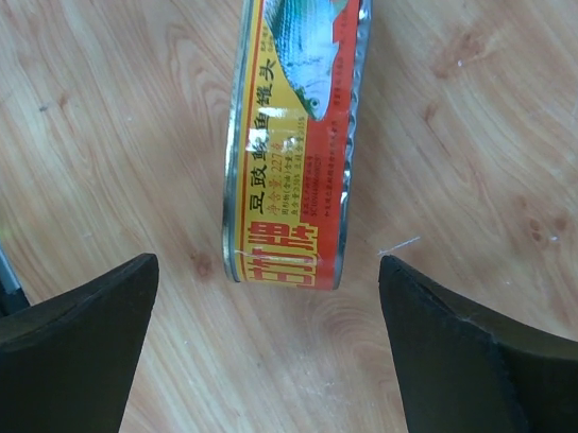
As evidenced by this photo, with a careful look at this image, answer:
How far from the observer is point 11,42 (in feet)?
0.817

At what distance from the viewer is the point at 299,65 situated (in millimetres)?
144

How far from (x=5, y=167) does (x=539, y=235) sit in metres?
0.302

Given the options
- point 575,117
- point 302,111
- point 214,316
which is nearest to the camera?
point 302,111

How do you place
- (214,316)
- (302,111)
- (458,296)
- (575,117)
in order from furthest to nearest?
(214,316)
(575,117)
(302,111)
(458,296)

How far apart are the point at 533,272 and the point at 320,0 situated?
0.500 feet

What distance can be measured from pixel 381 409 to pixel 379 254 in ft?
0.260

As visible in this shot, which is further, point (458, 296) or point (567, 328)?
point (567, 328)

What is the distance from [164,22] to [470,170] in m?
0.180

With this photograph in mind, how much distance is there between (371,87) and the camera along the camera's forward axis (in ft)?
0.669

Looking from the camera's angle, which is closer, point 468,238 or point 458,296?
point 458,296

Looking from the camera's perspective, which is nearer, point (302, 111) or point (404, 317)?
point (404, 317)

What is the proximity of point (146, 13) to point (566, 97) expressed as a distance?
219 millimetres

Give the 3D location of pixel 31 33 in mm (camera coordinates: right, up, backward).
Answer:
(-157, 111, -246)

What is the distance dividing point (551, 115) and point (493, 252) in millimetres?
68

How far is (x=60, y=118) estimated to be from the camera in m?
0.244

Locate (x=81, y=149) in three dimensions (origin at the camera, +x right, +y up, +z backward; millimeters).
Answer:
(-123, 40, -242)

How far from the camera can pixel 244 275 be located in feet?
0.537

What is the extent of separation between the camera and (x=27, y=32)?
24.6 centimetres

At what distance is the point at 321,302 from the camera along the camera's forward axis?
0.215 metres

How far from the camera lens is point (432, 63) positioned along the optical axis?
0.197 metres

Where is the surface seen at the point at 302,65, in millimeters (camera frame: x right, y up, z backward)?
(5, 53, -144)

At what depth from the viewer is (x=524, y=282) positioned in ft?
0.633
